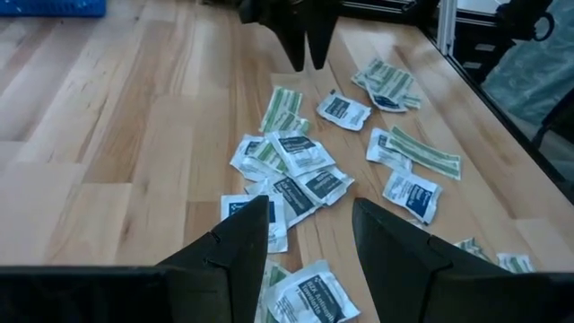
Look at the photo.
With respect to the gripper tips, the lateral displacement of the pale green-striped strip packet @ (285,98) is 1.5 cm left.
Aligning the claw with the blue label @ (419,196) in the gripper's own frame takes 11.6 cm right and 7.1 cm down.
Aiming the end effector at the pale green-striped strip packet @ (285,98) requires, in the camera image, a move up.
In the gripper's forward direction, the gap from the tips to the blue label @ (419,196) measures 15.7 cm.
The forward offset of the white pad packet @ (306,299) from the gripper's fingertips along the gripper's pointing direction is 5.9 cm.
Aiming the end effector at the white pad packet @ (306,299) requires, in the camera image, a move down.
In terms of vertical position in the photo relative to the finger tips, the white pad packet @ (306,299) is further down.
